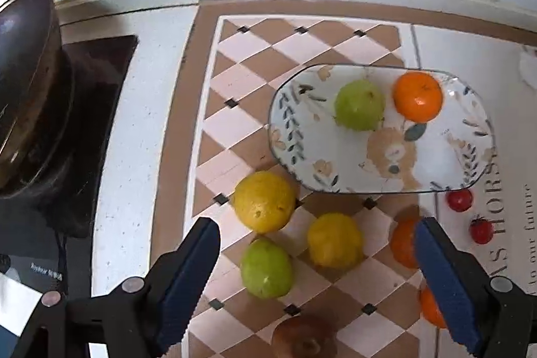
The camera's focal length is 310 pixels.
[request] Which would take more copies to span the length of a table: the lemon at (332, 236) or the patterned plate at (449, 151)? Return JSON.
[reply] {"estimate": "the lemon"}
[request] Which half of the picture would contain the patterned plate at (449, 151), right or left, after a flip that keeps the top and bottom edges where they are? Return JSON.
[reply] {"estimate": "left"}
[request] If each had a box made to fit it snugly and you swapped their boxes, which would rattle around loosely, the lemon or the patterned plate at (449, 151)? Return JSON.
[reply] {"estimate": "the lemon"}
